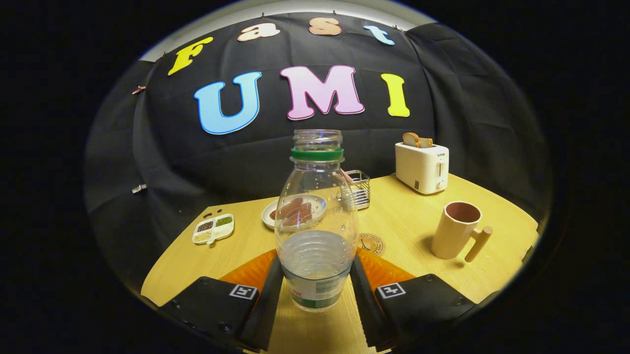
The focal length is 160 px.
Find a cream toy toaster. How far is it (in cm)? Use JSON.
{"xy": [421, 161], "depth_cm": 41.1}
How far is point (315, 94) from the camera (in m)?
0.571
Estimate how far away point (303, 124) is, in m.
0.596
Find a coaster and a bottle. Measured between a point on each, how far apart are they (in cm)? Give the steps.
Coaster: pixel (370, 242), depth ≈ 28.5 cm
Bottle: pixel (316, 210), depth ≈ 8.7 cm
Gap in the image plane ≈ 15.4 cm
Depth gap = 28.5 − 8.7 = 19.8 cm
Total distance = √(gap in the image plane² + depth gap²) = √(15.4² + 19.8²) = 25.1 cm
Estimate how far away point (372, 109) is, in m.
0.649
